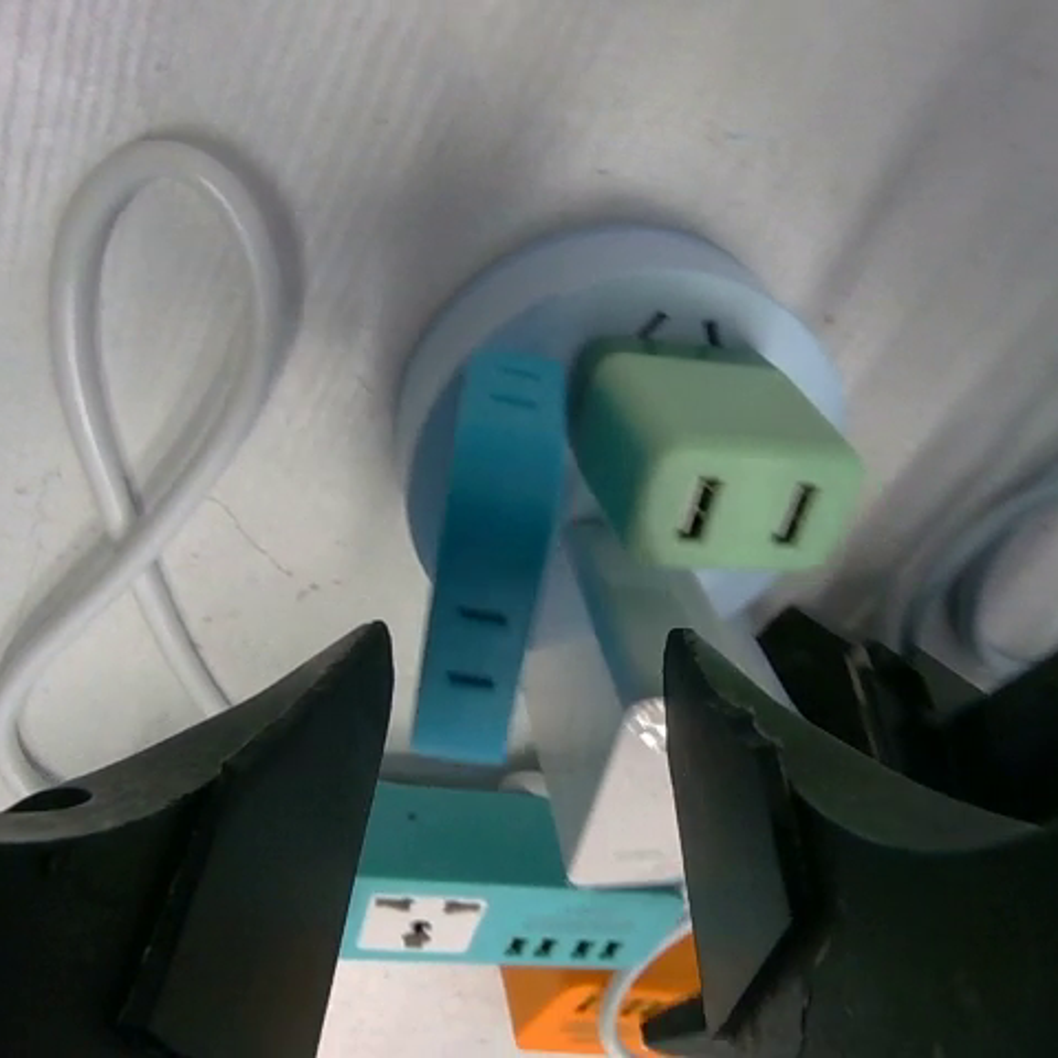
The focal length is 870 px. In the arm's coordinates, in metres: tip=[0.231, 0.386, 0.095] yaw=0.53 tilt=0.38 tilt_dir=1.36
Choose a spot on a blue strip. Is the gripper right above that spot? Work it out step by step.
Blue strip: pixel (508, 468)
Where the gripper would land: (524, 637)
Gap right in the picture ~ -0.002 m
Gap up in the picture ~ 0.032 m
Picture right, in the arm's axes = (cos(yaw), sin(yaw)) = (cos(0.53), sin(0.53)) = (0.863, 0.506)
Picture up, in the arm's axes = (-sin(yaw), cos(yaw)) = (-0.506, 0.863)
Move = gap right * picture right + gap up * picture up = -0.002 * (0.863, 0.506) + 0.032 * (-0.506, 0.863) = (-0.018, 0.027) m
New position = tip + move = (0.231, 0.386) + (-0.018, 0.027) = (0.213, 0.413) m
Length of the move = sqrt((-0.018)**2 + 0.027**2) = 0.032 m
Lined up (within 0.02 m)? 0.032 >= 0.02, so no
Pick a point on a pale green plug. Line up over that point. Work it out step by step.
Pale green plug: pixel (715, 468)
Where the gripper would land: (524, 637)
Gap right in the picture ~ 0.031 m
Gap up in the picture ~ 0.029 m
Picture right, in the arm's axes = (cos(yaw), sin(yaw)) = (cos(0.53), sin(0.53)) = (0.863, 0.506)
Picture up, in the arm's axes = (-sin(yaw), cos(yaw)) = (-0.506, 0.863)
Move = gap right * picture right + gap up * picture up = 0.031 * (0.863, 0.506) + 0.029 * (-0.506, 0.863) = (0.012, 0.041) m
New position = tip + move = (0.231, 0.386) + (0.012, 0.041) = (0.243, 0.427) m
Length of the move = sqrt(0.012**2 + 0.041**2) = 0.043 m
Lined up before the move (within 0.02 m)? 0.043 >= 0.02, so no
